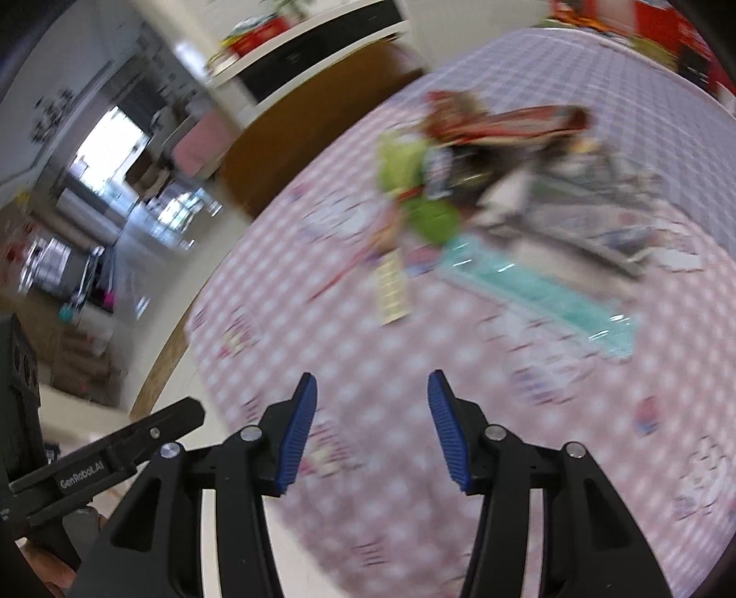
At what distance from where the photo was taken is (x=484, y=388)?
167 mm

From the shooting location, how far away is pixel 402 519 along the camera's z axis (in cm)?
14.8

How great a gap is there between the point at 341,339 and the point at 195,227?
7.956ft

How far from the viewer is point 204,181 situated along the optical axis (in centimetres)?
240.1

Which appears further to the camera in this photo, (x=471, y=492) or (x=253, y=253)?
(x=253, y=253)

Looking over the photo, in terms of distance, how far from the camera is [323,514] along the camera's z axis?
16.6 cm

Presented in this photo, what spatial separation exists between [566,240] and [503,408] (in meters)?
0.123

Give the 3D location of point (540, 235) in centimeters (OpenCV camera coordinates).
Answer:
(12.3, -5.3, 17.3)

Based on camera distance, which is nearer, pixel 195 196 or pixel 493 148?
pixel 493 148

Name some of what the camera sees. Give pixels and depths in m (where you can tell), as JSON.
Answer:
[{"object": "cloth", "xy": [529, 437]}, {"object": "green wrappers", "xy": [414, 184], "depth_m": 0.234}, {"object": "teal packet", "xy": [543, 299], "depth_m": 0.171}]

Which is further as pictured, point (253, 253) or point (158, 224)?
point (158, 224)

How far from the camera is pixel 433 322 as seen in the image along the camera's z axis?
19.8 cm

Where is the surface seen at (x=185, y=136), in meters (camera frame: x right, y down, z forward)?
(-1.621, -1.499, 1.734)

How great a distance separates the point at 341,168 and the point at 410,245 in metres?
0.157

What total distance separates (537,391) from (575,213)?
0.125 m

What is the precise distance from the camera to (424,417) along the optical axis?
17.4 cm

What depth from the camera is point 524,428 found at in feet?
0.481

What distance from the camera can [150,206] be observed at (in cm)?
236.8
